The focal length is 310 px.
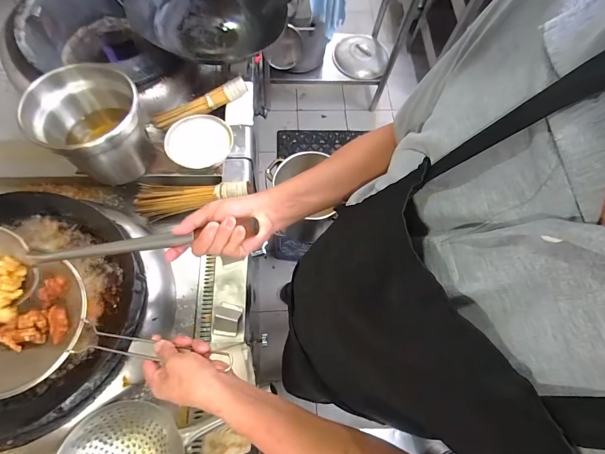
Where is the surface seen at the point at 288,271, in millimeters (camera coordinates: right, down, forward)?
(-67, 216, 1508)

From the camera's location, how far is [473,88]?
0.25m

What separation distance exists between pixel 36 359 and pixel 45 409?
0.09 meters

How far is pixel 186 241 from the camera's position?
44.6cm

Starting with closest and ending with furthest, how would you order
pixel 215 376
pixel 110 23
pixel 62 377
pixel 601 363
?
pixel 601 363 → pixel 215 376 → pixel 62 377 → pixel 110 23

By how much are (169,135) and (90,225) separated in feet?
0.96

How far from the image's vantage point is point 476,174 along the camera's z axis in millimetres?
219

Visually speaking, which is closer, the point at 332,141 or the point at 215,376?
the point at 215,376

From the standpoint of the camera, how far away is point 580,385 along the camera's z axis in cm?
15.5

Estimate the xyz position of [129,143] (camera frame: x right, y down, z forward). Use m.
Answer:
(-0.409, -0.198, 0.740)

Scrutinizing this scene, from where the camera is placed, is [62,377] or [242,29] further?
[242,29]

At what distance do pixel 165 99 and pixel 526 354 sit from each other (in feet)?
3.36

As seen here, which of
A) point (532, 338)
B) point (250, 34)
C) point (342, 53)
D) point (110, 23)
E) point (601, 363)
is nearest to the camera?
point (601, 363)

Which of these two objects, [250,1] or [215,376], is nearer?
[215,376]

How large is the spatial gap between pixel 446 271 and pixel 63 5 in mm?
1261

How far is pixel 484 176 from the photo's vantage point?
0.698 feet

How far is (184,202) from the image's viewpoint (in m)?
0.79

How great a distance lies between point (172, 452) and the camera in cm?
61.6

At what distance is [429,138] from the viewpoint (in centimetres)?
27.0

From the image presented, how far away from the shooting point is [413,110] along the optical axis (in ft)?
1.29

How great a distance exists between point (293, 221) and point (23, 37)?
964 mm

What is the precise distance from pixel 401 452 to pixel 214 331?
459 millimetres

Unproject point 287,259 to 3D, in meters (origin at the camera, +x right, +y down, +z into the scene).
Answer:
(-0.075, 0.157, 1.526)
